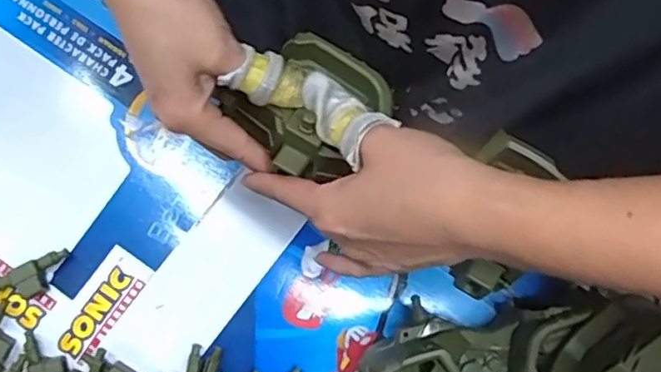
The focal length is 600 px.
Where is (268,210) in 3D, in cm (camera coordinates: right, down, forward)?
(-5.0, 2.0, 47.7)

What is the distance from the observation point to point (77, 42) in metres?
0.505

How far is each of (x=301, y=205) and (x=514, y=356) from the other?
0.213 meters

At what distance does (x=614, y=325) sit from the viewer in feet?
1.297

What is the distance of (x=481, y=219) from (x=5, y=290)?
385mm

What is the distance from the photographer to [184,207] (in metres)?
0.482

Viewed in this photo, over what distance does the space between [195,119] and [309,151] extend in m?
0.062

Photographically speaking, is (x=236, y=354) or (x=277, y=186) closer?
(x=277, y=186)

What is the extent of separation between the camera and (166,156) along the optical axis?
1.611ft

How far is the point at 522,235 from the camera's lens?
0.237m

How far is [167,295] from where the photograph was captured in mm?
459

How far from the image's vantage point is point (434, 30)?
261mm

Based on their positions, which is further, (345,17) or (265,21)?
(265,21)

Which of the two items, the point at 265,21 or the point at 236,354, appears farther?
the point at 236,354

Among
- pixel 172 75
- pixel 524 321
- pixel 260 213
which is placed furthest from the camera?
pixel 260 213

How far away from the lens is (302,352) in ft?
1.509

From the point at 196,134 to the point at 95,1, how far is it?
11.08 inches

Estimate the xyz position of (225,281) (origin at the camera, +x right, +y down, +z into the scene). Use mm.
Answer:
(-82, 74, 465)

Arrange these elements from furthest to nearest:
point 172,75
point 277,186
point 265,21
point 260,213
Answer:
point 260,213
point 265,21
point 277,186
point 172,75

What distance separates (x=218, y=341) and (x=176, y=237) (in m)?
0.089

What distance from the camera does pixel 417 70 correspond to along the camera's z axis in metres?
0.297

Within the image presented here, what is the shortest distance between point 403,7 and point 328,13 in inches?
2.22

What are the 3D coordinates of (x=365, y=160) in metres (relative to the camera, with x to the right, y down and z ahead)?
(0.016, -0.012, 0.274)
